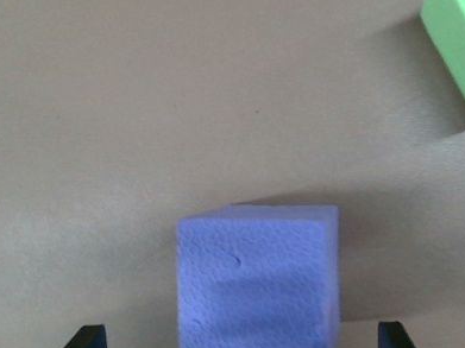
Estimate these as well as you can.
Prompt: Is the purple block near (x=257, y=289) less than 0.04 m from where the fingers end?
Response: yep

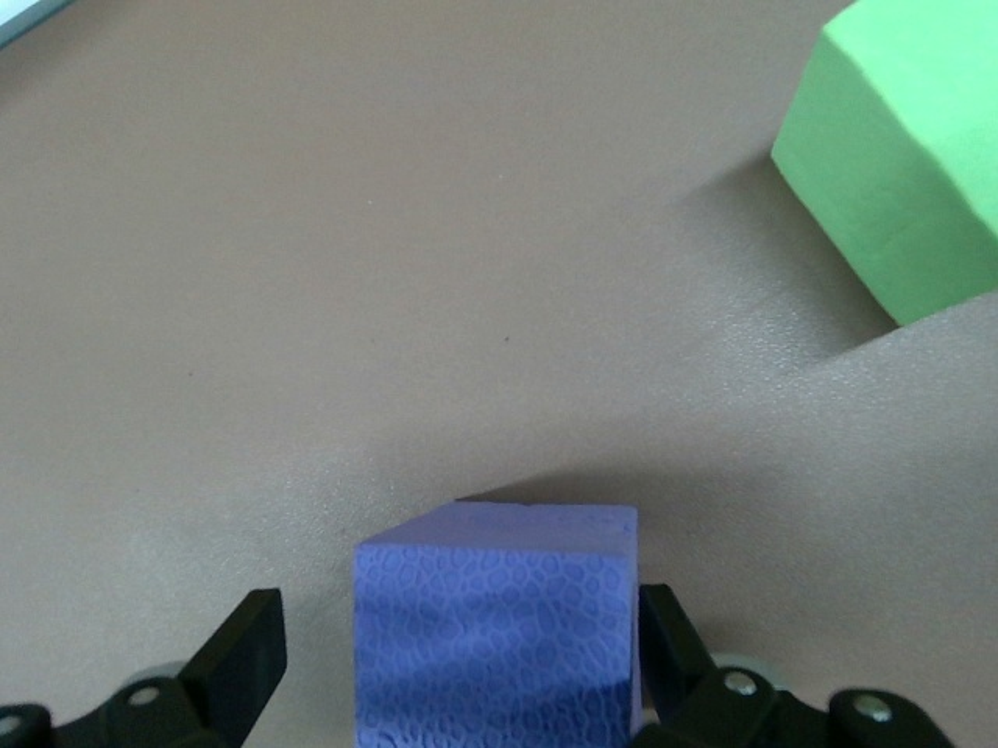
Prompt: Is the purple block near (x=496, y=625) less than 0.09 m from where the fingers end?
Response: yep

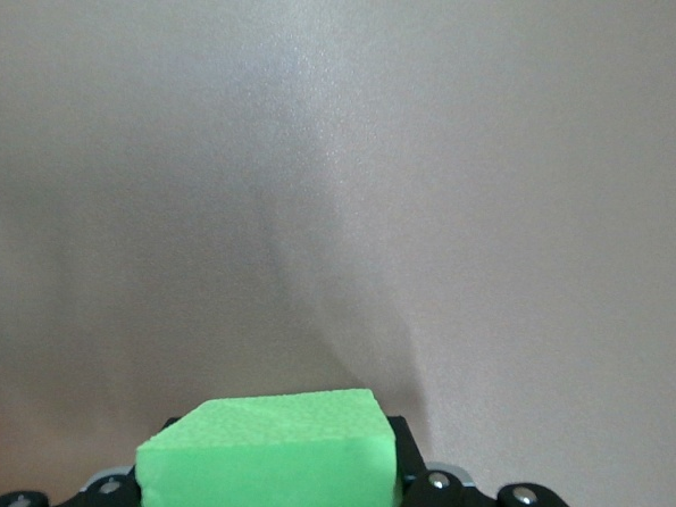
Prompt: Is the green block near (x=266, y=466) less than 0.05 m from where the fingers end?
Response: nope

